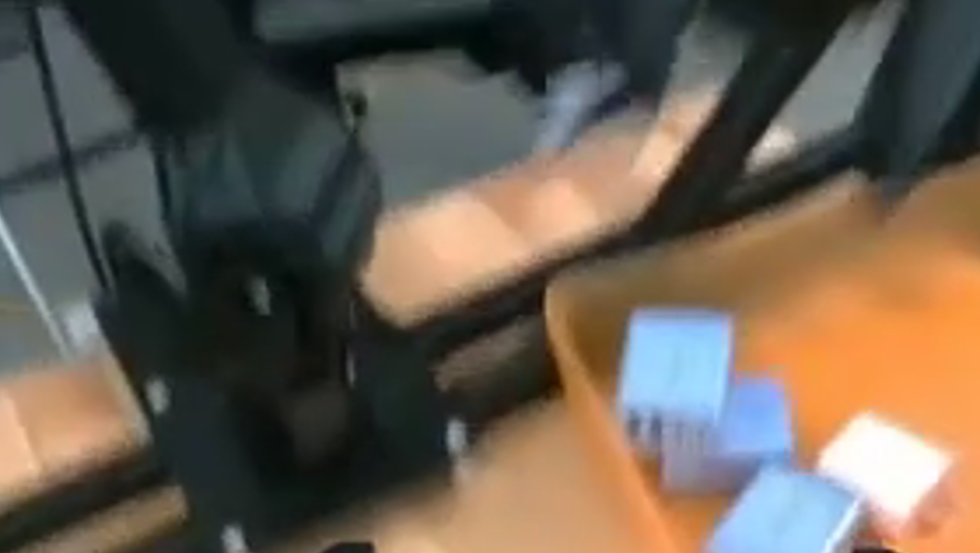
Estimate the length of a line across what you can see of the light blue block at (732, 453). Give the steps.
Real span: about 5.9 cm
Opposite edges: (699, 493), (786, 392)
Span in pixels = sqrt((786 - 699)^2 + (493 - 392)^2) = 133 px
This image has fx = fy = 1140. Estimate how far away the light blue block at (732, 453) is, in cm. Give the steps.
Depth = focal length * real span / span in pixels = 1140 * 5.9 / 133 = 50.6 cm
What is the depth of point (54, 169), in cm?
222.0
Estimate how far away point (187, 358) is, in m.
0.55
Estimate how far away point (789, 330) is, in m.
0.56
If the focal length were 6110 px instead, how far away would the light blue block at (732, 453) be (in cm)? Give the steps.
Depth = focal length * real span / span in pixels = 6110 * 5.9 / 133 = 271.0 cm
